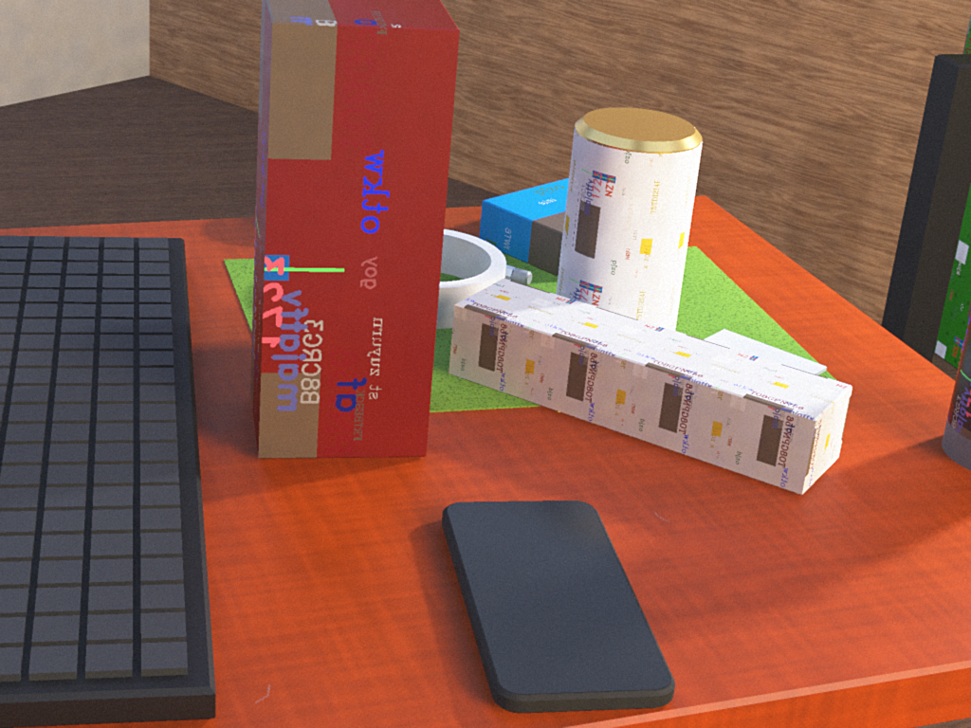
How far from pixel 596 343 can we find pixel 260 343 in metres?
0.167

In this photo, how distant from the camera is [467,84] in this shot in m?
3.839

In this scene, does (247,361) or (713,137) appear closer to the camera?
(247,361)

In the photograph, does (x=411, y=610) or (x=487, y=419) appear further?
(x=487, y=419)

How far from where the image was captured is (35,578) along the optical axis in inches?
25.40

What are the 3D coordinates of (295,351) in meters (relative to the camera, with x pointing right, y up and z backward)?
(-0.084, 0.006, -0.752)

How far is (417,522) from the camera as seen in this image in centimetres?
73.4

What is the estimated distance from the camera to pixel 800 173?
3.378 m

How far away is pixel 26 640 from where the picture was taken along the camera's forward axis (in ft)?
1.998

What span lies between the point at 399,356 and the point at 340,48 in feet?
0.470

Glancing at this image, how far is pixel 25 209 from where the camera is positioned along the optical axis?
139.15 inches

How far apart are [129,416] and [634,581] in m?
0.239

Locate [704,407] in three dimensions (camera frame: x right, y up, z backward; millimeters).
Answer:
(102, -20, -796)

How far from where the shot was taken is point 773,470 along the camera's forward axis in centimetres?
78.7

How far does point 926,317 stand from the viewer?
2678 mm

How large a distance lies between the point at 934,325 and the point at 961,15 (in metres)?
0.708

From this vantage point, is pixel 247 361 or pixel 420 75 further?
pixel 247 361

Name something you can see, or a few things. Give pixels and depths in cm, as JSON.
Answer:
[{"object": "box", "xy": [651, 383], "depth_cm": 80.7}]
